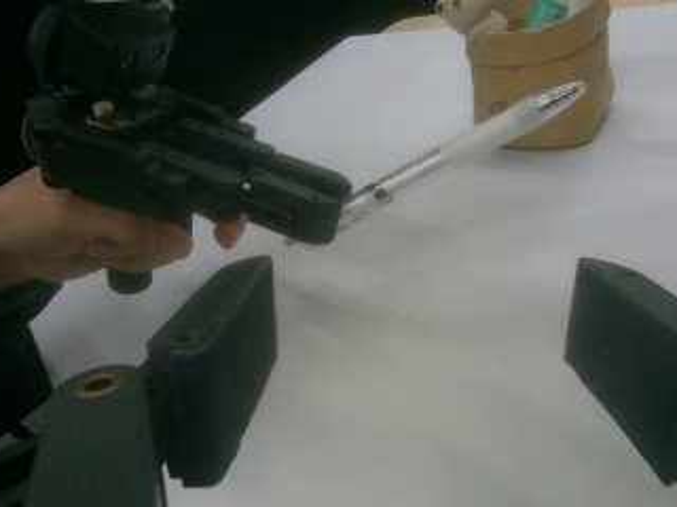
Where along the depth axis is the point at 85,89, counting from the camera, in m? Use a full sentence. The point at 85,89 has a depth from the camera of 0.201 meters.
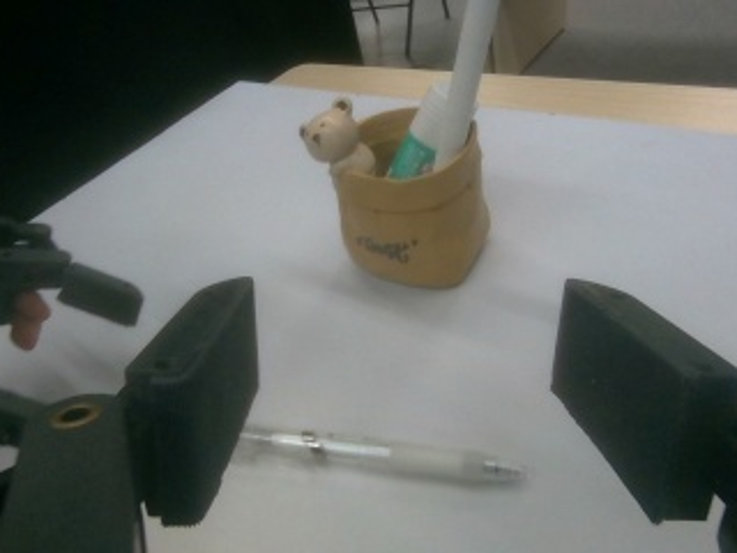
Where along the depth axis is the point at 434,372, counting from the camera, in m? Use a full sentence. The point at 434,372 has a depth from the camera of 0.247 meters.
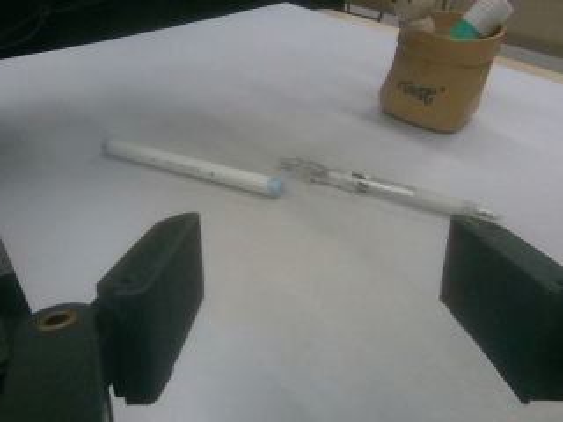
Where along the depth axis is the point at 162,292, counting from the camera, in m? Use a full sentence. The point at 162,292 has a depth from the camera of 0.072 meters.
